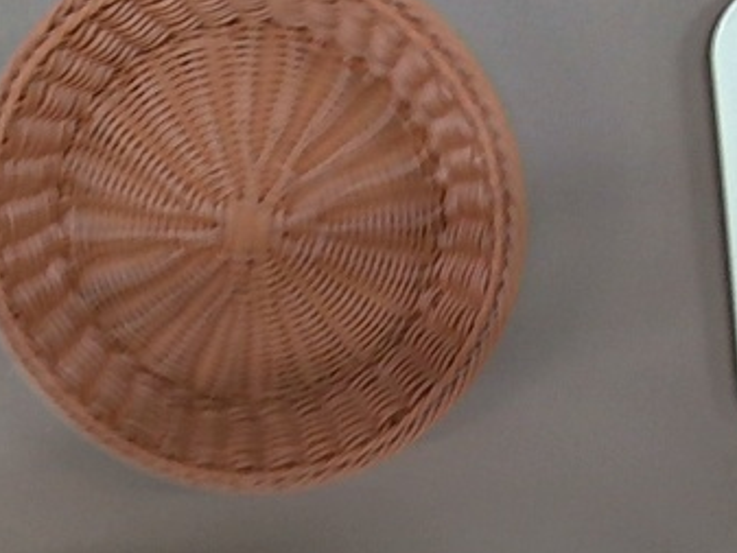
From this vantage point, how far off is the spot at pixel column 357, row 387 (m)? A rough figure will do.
0.50 m.
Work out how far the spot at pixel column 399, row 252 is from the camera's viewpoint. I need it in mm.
It's about 495 mm away.
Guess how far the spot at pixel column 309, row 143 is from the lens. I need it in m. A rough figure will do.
The camera is 0.48 m from the spot at pixel column 309, row 143.
